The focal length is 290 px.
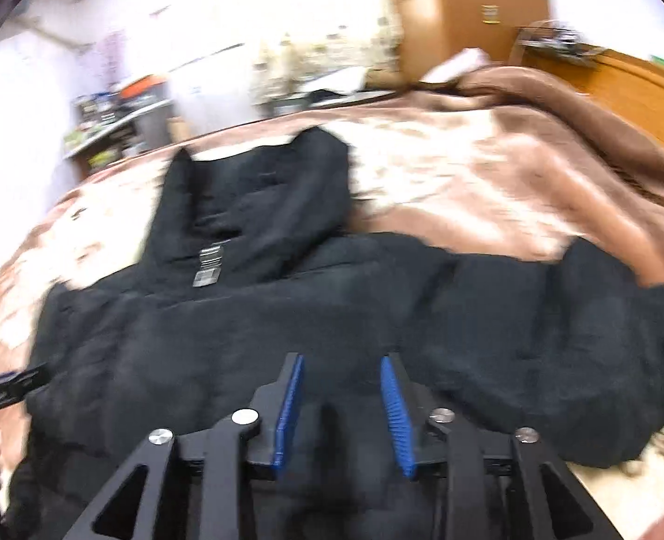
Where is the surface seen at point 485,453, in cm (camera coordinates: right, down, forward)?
(4.3, 5.0, 5.9)

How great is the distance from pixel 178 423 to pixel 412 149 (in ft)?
1.931

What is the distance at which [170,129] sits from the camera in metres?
1.494

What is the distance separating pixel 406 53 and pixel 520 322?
160.9cm

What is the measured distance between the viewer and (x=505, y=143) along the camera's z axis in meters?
0.441

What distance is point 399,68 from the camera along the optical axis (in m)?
1.374

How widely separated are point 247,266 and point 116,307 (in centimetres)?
13.6

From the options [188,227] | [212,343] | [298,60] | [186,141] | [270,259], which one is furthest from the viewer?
[298,60]

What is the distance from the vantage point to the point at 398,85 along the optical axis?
1322 millimetres

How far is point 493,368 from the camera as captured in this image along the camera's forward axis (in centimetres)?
15.0

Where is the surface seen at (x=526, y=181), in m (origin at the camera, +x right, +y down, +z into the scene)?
(0.307, -0.147, 0.365)

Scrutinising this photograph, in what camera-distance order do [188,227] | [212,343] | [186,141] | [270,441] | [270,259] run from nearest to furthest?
[270,441]
[212,343]
[270,259]
[188,227]
[186,141]

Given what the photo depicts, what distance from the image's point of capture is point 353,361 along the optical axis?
18.5 cm

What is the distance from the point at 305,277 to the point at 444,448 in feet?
0.647

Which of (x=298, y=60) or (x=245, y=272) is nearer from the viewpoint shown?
(x=245, y=272)

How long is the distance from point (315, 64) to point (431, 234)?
5.590 ft

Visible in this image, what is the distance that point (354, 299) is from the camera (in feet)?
0.738

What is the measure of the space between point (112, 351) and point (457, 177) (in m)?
0.500

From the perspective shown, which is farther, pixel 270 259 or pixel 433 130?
pixel 433 130

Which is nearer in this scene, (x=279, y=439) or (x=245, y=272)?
(x=279, y=439)

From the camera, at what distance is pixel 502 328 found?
0.167 metres

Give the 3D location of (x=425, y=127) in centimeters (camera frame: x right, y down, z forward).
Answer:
(24.3, -38.3, 66.8)

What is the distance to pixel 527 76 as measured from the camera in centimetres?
39.7
